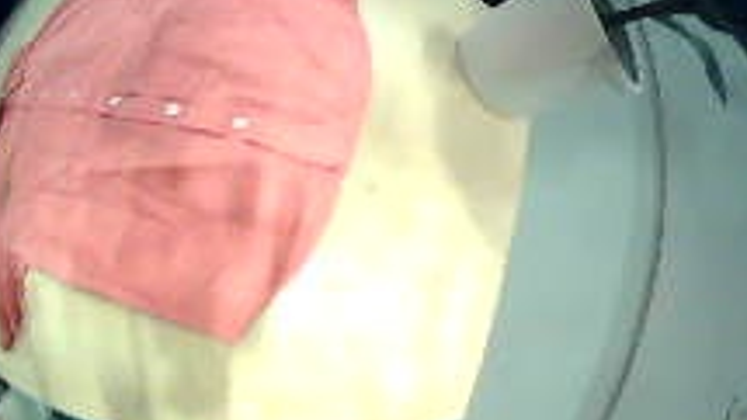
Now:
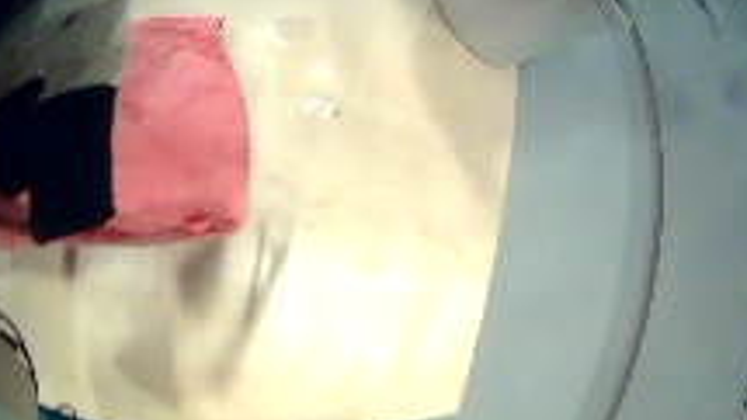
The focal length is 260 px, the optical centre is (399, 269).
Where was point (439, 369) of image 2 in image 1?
[448, 386]
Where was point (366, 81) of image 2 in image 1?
[396, 155]
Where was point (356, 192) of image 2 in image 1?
[388, 254]
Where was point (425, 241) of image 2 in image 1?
[441, 287]
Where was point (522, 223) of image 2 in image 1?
[529, 243]
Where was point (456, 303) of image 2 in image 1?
[465, 334]
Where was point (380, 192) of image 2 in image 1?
[407, 252]
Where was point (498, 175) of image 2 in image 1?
[506, 224]
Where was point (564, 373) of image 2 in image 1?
[561, 384]
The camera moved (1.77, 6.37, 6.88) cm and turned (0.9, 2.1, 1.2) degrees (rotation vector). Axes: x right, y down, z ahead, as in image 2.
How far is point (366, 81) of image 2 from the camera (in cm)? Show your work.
Match in image 1: (396, 155)
Lens distortion: too large to triangulate
Estimated depth ≈ 23.9 cm
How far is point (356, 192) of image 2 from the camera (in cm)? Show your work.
Match in image 1: (388, 254)
Lens distortion: small
Without the rotation = (388, 254) rotated by (-0.9, -2.1, -1.2) degrees = (378, 258)
Shift in y = 258 - 192 = 66 px
Pixels from centre = 258 - 269 = -11 px
Depth = (focal length * move down - pixels from centre * move ahead) / shift = (260 * 6.37 - (-11) * 6.88) / 66 = (1656.2 - (-75.68)) / 66 = 1731.88 / 66 = 26.2 cm
